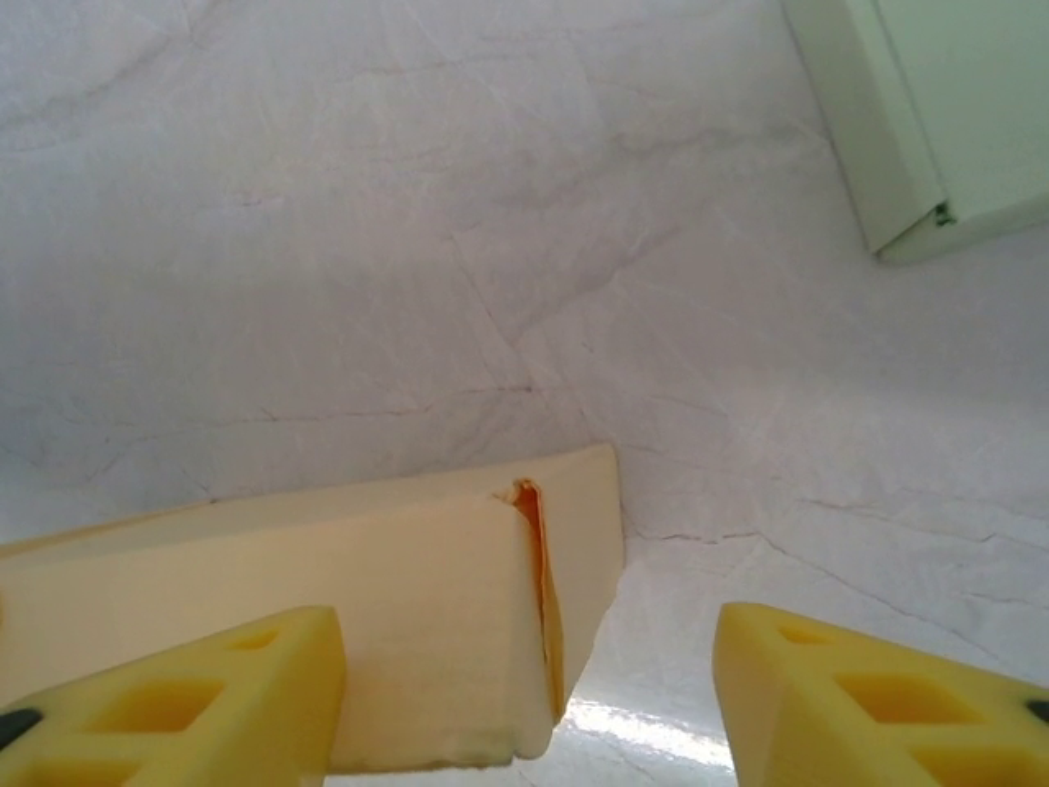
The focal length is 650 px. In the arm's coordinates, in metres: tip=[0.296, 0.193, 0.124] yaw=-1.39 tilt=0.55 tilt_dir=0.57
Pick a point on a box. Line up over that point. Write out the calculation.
Box: pixel (930, 86)
Spot straight below the gripper: (527, 638)
Offset right in the image ≈ 0.080 m
Offset up in the image ≈ 0.107 m
Image right, in the arm's axes = (cos(yaw), sin(yaw)) = (cos(-1.39), sin(-1.39)) = (0.180, -0.984)
Image up, in the arm's axes = (-sin(yaw), cos(yaw)) = (0.984, 0.180)
Move = offset right × image right + offset up × image up = 0.080 × (0.180, -0.984) + 0.107 × (0.984, 0.180) = (0.120, -0.059) m
Target = tip + move = (0.296, 0.193) + (0.120, -0.059) = (0.416, 0.134) m
Length of the move = √(0.120² + (-0.059)²) = 0.134 m
Already lined up (within 0.02 m)? 0.134 ≥ 0.02, so no
